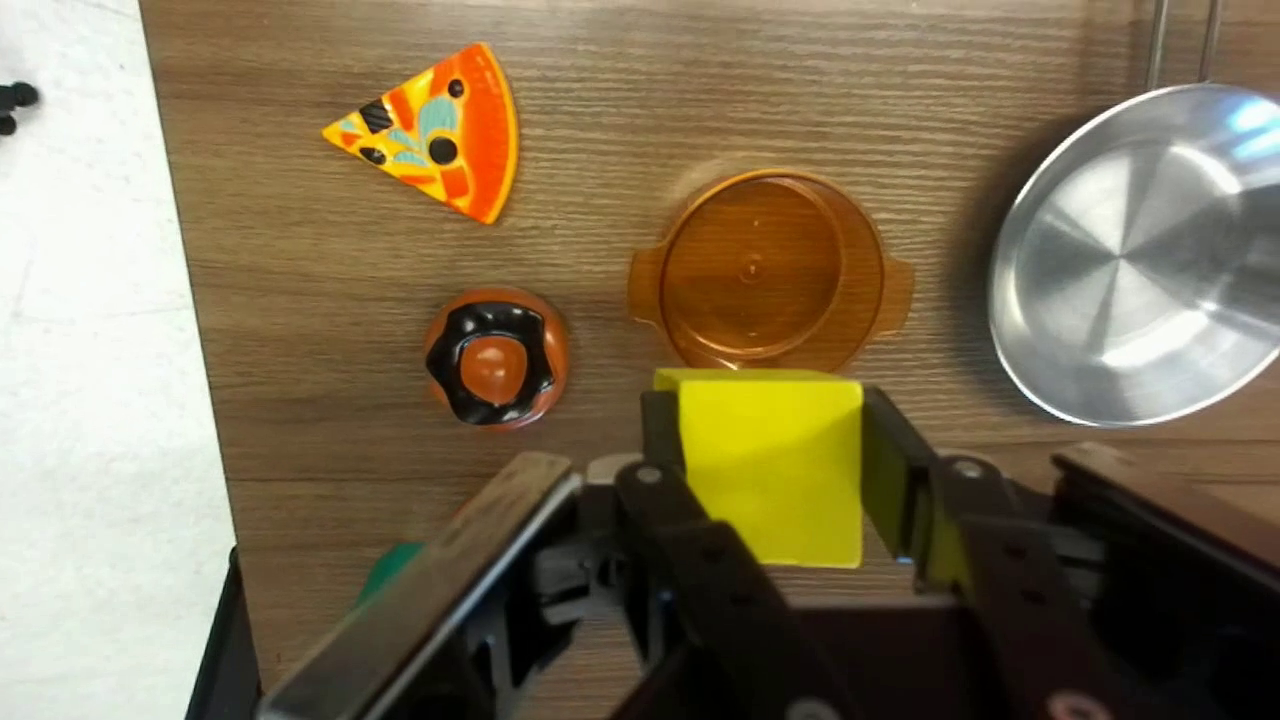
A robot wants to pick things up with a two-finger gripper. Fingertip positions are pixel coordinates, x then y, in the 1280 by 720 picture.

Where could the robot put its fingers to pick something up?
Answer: [[409, 309], [588, 389]]

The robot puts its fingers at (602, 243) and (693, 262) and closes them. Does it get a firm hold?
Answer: Yes

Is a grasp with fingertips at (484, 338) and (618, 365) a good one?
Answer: No

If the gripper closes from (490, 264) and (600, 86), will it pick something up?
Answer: No

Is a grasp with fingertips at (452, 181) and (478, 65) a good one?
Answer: No

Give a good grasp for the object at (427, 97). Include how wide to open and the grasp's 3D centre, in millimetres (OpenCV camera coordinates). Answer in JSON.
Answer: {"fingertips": [[441, 17], [452, 239]], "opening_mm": 80, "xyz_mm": [-72, -86, 278]}

